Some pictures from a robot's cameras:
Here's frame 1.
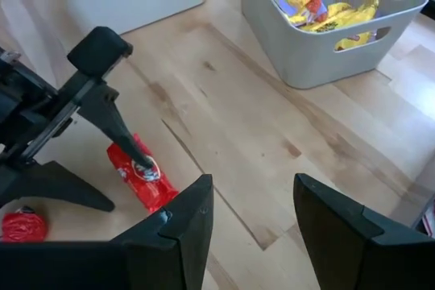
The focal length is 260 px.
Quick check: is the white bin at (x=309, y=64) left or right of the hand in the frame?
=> Right.
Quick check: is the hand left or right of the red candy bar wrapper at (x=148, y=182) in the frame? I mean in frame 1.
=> Right.
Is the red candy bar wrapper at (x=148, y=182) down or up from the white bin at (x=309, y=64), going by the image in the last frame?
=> Down.
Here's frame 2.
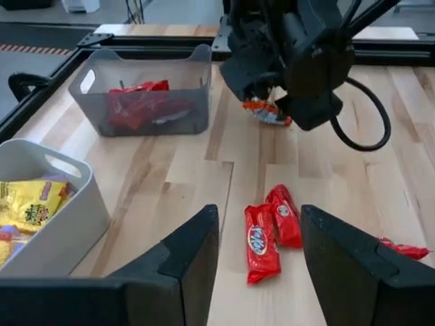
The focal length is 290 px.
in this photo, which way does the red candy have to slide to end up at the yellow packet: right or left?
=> Left.
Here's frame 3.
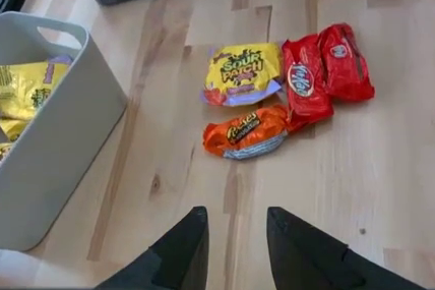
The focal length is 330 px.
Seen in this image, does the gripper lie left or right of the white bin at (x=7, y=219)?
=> Right.
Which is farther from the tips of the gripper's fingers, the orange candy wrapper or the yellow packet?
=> The yellow packet.
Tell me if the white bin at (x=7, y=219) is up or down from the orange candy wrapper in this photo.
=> Down.
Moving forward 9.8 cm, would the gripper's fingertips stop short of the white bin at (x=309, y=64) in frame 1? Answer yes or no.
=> Yes.
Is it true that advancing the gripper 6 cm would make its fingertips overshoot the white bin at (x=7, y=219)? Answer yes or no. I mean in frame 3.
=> No.
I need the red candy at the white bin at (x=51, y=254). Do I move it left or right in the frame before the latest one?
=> Left.
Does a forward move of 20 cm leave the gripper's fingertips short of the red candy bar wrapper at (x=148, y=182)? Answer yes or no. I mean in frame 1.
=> No.
